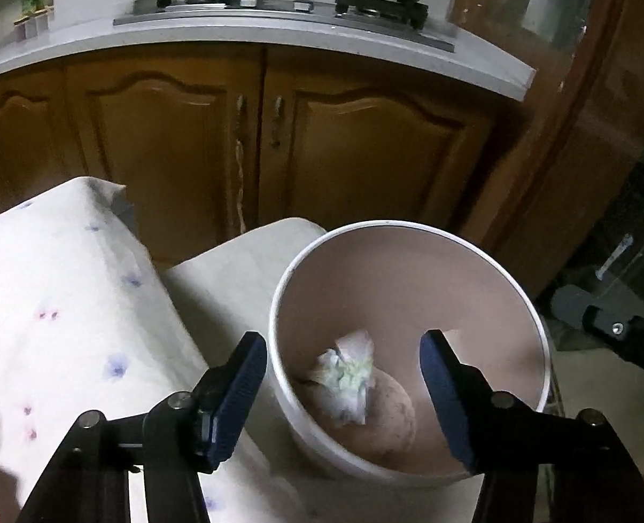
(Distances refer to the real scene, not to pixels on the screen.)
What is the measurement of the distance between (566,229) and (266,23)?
72.0cm

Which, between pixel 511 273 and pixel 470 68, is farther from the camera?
pixel 511 273

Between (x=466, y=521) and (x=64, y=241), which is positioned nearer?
(x=64, y=241)

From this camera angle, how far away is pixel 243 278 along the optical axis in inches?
19.65

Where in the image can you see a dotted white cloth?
(52,287)

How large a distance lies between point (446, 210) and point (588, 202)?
0.332m

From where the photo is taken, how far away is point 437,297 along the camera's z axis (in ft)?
0.989

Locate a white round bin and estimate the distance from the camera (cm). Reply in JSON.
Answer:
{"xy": [516, 297], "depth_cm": 23.3}

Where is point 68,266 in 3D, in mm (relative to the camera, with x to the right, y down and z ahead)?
(-205, 6, 208)

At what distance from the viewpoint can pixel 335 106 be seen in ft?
1.803

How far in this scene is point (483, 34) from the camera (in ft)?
2.205

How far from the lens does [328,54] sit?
1.563 ft

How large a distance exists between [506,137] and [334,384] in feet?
1.983

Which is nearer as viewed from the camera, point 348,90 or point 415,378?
point 415,378

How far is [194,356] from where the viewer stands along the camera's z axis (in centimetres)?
21.5

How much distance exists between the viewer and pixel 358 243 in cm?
26.6

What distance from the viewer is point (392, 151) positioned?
2.014 feet

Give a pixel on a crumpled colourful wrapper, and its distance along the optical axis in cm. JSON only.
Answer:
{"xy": [348, 377], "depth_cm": 31.1}

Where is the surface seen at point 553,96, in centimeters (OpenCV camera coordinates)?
(39.4, -28.3, 40.8)

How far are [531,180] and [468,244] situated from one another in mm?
382
